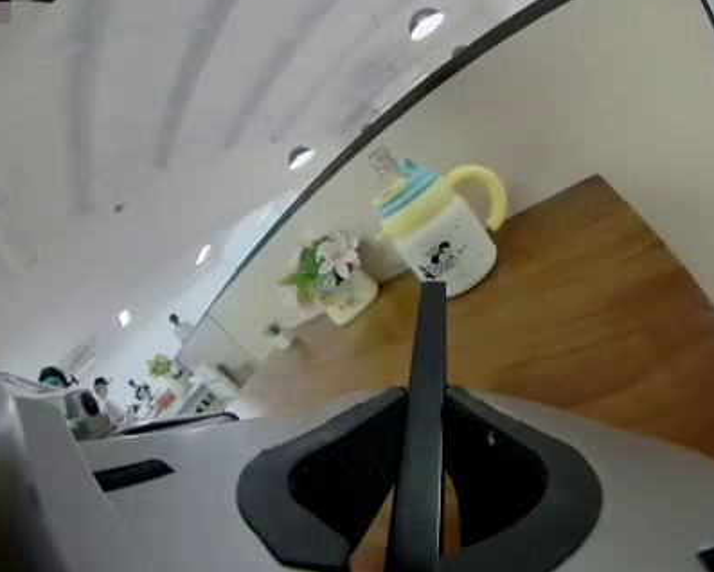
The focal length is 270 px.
By my estimate, the point at column 308, row 20 is 2.82 m from the camera.
Of the two, the point at column 592, row 209 and the point at column 290, row 116, the one nearest the camera is the point at column 592, row 209.
Between the point at column 295, row 375 and the point at column 308, row 51, the one that lies farther from the camera is the point at column 308, row 51.
